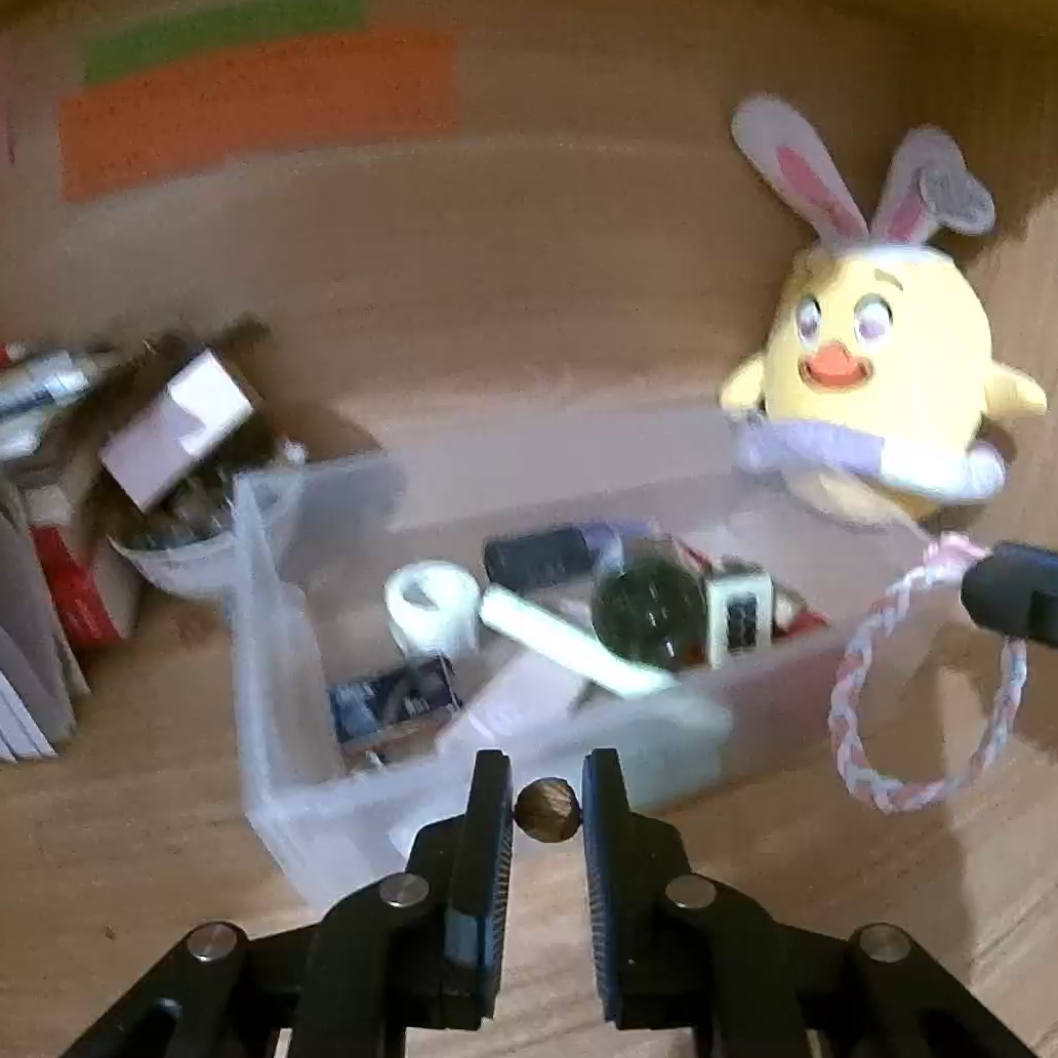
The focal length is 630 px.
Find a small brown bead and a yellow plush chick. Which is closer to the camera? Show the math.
Small brown bead: pixel (548, 808), depth ~ 12.2 cm
Yellow plush chick: pixel (880, 411), depth ~ 29.0 cm
Comparison: 12.2 < 29.0
Closer: small brown bead
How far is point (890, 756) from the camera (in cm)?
23.4
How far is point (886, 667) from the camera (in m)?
0.224
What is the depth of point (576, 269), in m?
0.329
